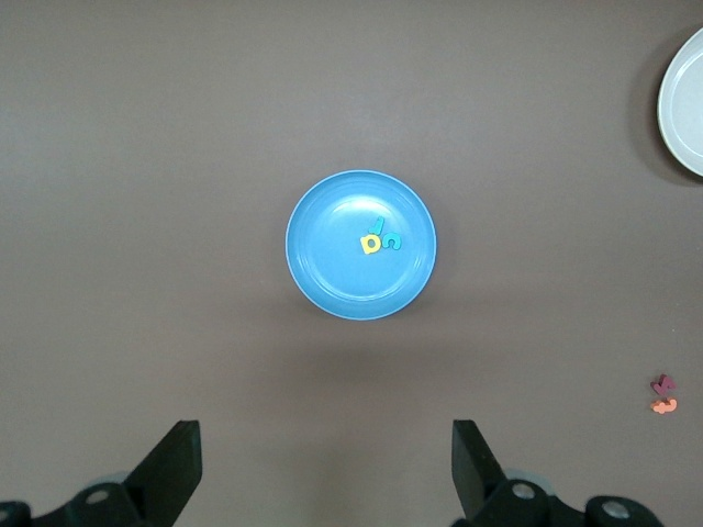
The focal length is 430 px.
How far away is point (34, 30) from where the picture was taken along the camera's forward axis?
0.559 m

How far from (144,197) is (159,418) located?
32.4 cm

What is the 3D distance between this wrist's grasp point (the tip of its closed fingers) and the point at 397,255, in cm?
42.0

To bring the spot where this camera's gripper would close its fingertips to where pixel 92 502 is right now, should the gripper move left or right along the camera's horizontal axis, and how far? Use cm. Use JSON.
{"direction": "left", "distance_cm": 5.2}

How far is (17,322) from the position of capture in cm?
61.8

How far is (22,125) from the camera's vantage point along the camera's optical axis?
578 millimetres

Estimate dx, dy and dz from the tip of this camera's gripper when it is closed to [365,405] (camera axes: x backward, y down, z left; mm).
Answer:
(-443, 134, -25)

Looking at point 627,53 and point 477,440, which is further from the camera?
point 627,53

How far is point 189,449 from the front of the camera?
14.0cm

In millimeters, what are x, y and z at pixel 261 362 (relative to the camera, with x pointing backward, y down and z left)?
(-607, 135, 132)

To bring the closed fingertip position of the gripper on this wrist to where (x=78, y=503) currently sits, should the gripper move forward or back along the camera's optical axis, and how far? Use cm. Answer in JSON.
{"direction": "back", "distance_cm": 6.3}

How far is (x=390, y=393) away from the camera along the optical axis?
0.603m

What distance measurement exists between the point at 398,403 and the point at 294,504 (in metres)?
0.225

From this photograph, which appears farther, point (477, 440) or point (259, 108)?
point (259, 108)

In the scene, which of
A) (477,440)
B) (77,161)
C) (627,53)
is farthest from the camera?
(77,161)

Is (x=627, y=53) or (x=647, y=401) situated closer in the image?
(x=627, y=53)

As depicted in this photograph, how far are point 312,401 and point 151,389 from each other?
0.784 ft

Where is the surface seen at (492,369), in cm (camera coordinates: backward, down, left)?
(-59.2, 14.1, -19.2)

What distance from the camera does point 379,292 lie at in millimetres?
578

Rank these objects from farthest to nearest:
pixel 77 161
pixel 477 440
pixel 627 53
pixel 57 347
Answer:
pixel 57 347 > pixel 77 161 > pixel 627 53 > pixel 477 440

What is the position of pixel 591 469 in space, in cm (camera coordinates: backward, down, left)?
(-60.5, 28.9, -33.9)

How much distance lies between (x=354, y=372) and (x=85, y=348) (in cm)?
39.5

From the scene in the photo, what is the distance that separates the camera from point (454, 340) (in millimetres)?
589

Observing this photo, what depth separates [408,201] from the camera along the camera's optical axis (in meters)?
0.554

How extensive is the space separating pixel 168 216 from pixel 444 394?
1.502ft

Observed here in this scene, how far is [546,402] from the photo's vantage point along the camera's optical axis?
1.951 feet

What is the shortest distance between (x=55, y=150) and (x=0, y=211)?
0.397 feet
